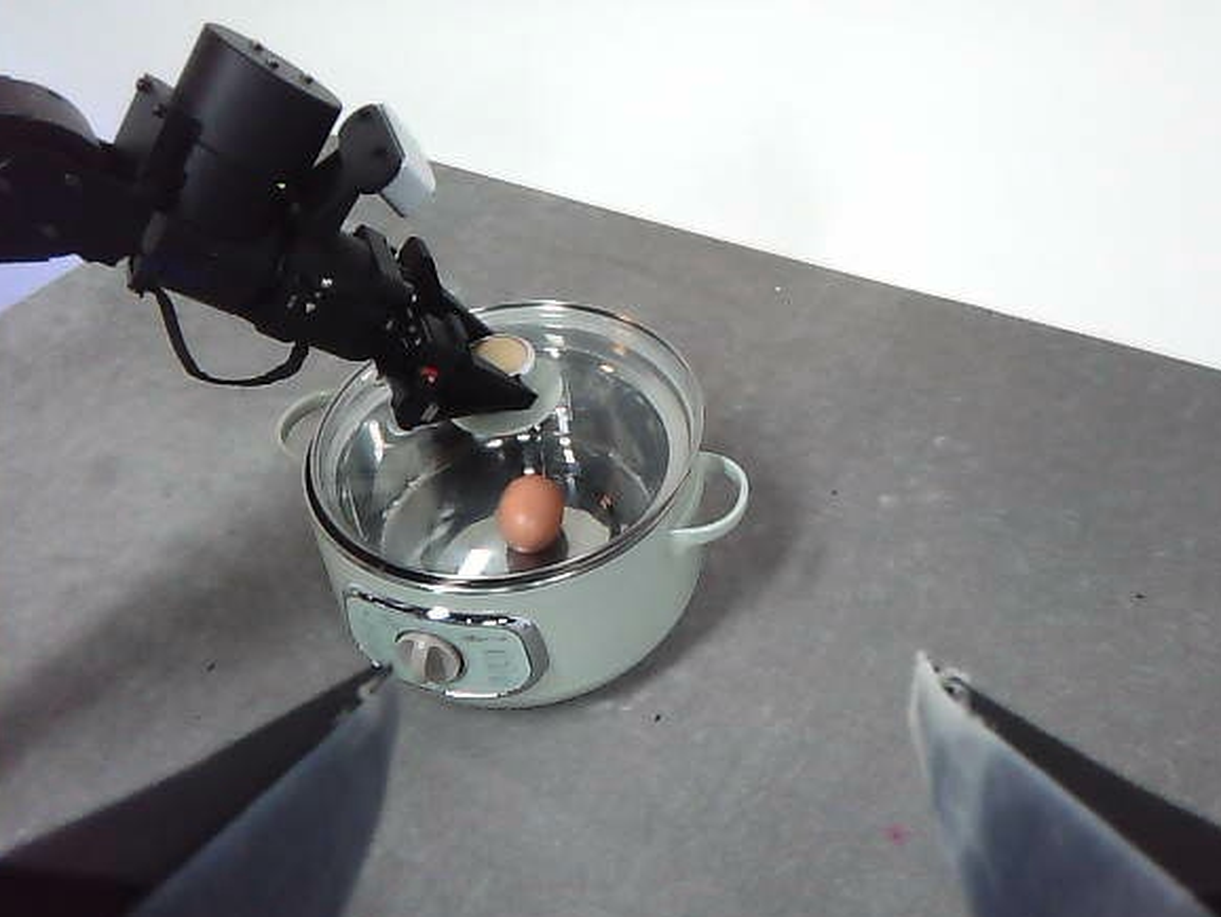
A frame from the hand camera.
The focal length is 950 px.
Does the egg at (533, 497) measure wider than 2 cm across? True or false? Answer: true
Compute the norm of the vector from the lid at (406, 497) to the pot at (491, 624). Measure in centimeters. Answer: about 17.0 cm
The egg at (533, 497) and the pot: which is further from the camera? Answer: the egg
